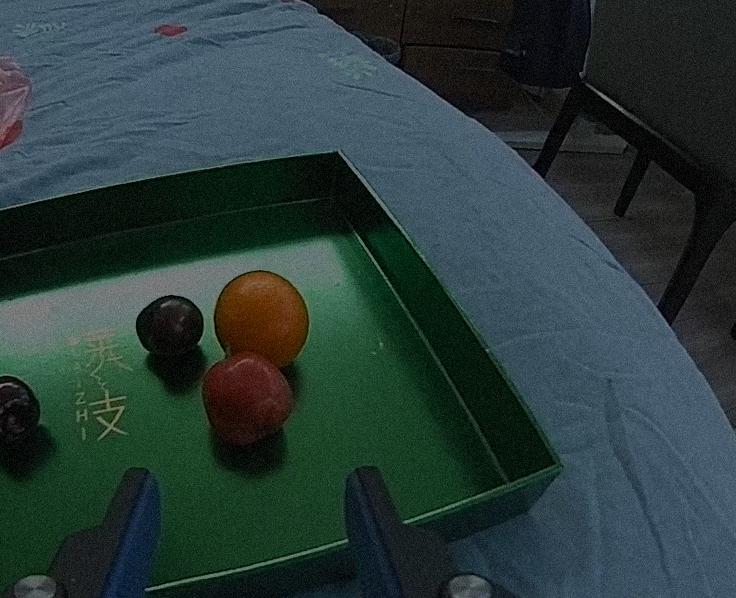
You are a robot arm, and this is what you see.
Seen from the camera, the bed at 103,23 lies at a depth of 611 millimeters.
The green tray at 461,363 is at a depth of 237 millimeters.
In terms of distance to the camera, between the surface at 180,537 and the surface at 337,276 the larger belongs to the surface at 337,276.
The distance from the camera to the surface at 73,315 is 244 millimeters.
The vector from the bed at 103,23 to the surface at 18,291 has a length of 531 millimeters.
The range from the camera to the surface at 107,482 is 186 millimeters.
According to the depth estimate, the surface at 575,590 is 176 millimeters from the camera.
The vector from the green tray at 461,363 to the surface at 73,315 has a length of 181 millimeters.
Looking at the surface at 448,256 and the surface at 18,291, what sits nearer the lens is the surface at 18,291.
